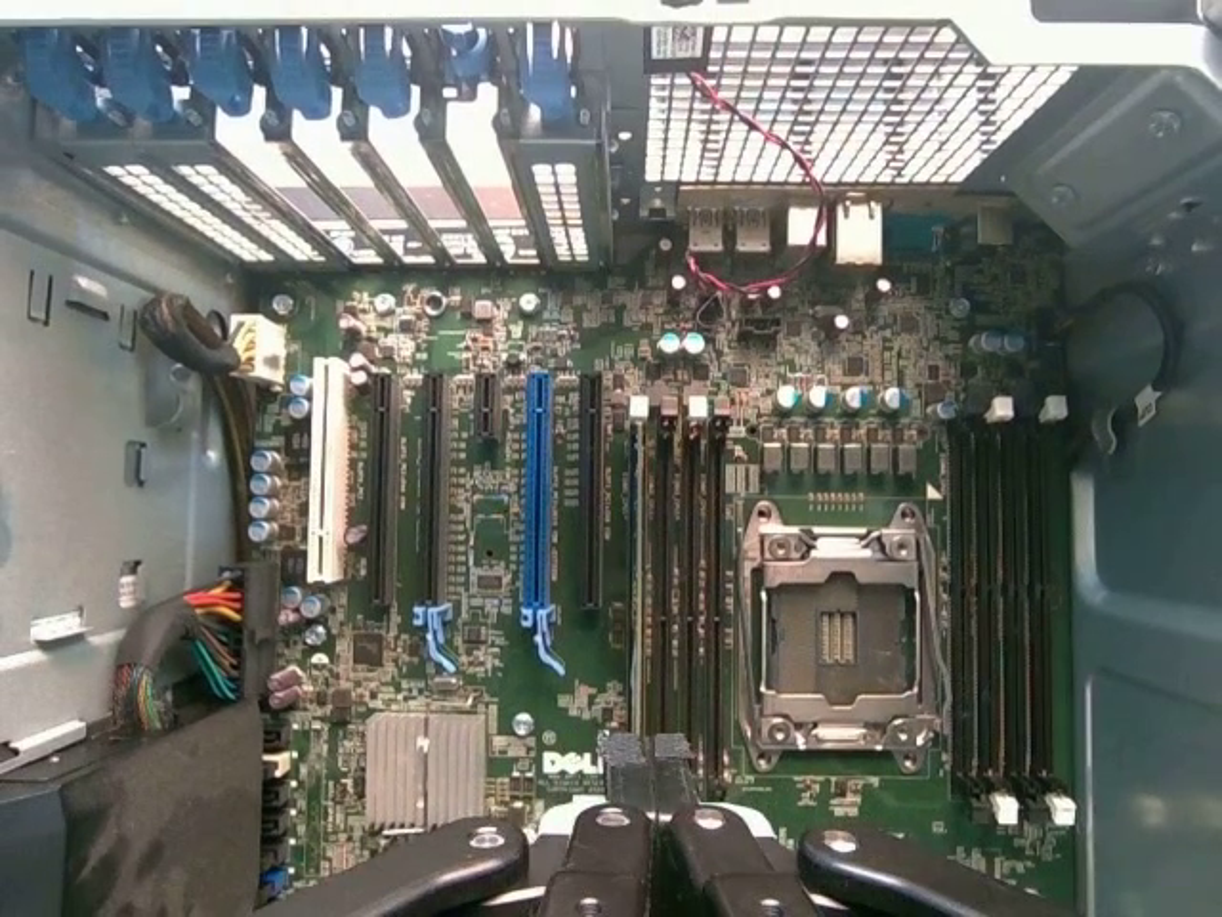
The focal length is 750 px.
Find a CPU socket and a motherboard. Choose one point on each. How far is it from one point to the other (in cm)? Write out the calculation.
CPU socket: pixel (837, 635), depth ≈ 29.0 cm
Motherboard: pixel (569, 511), depth ≈ 29.8 cm
Offset across the image ≈ 11.4 cm
Depth offset = 29.8 - 29.0 = 0.8 cm
Distance = √(offset across the image² + depth offset²) = √(11.4² + 0.8²) = 11.4 cm
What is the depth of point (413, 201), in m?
0.24
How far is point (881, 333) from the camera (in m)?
0.30
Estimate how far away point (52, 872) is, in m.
0.18
